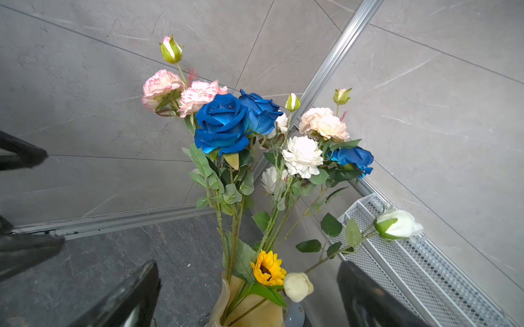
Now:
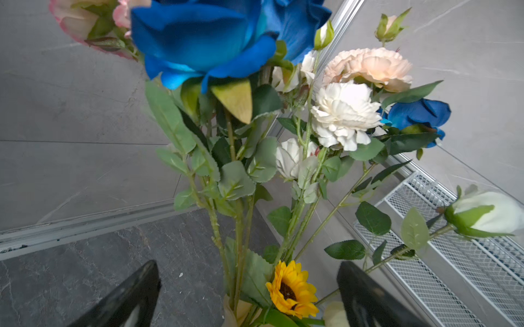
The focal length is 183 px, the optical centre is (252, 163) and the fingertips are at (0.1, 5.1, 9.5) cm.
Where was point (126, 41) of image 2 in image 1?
[176, 111]
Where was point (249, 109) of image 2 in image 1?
[237, 164]
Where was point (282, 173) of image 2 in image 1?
[265, 189]
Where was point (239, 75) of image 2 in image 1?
[234, 151]
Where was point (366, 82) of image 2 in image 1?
[318, 135]
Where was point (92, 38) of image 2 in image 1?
[158, 110]
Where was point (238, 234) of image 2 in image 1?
[233, 227]
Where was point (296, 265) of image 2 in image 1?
[273, 254]
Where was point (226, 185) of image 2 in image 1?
[227, 195]
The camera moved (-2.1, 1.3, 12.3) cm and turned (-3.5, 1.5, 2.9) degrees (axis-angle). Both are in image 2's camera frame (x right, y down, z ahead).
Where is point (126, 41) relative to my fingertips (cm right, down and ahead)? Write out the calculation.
In image 1: (176, 111)
Lens distortion: small
Without the rotation = (176, 111) rotated by (3.5, -1.5, -2.9) degrees = (166, 102)
Shift in y = 102 - 41 = 61 px
Pixels from centre = 102 - 163 = -61 px
Depth = (focal length · move down - pixels from centre · move ahead) / shift = (183 · 1.3 - (-61) · 12.3) / 61 = (237.9 - (-750.3)) / 61 = 988.2 / 61 = 16.2 cm
Right of the camera ≈ -11.1 cm
Down from the camera ≈ -10.2 cm
From the fingertips = (right, down, depth) - fingertips = (-11.1, -10.2, 16.2) - (0.1, 5.1, 9.5) = (-11.2, -15.3, 6.7) cm
Would closing now pinch that exact spot? no
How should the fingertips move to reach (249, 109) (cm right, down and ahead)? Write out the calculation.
In image 1: (237, 164)
Lens distortion: small, but non-square pixels can throw off triangulation
Depth ≈ 8.7 cm
Right of the camera ≈ -0.2 cm
Down from the camera ≈ -2.4 cm
From the fingertips = (right, down, depth) - fingertips = (-0.2, -2.4, 8.7) - (0.1, 5.1, 9.5) = (-0.3, -7.5, -0.8) cm
Would closing now pinch that exact spot? no
